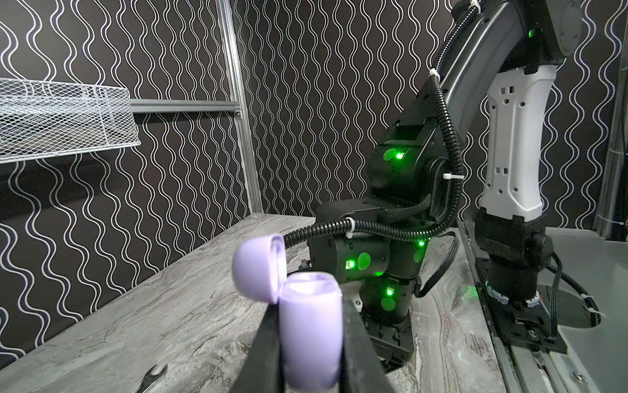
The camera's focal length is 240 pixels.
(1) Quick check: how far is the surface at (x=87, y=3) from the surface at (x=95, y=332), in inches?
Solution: Around 25.2 inches, point to point.
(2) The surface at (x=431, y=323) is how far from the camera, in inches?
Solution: It's about 15.1 inches away.
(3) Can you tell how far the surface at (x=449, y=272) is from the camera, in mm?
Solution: Somewhere near 489 millimetres.
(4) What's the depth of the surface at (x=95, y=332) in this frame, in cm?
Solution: Around 45.1 centimetres.
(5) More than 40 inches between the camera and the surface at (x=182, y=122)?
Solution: Nope.
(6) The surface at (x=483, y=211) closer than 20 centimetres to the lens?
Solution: Nope.
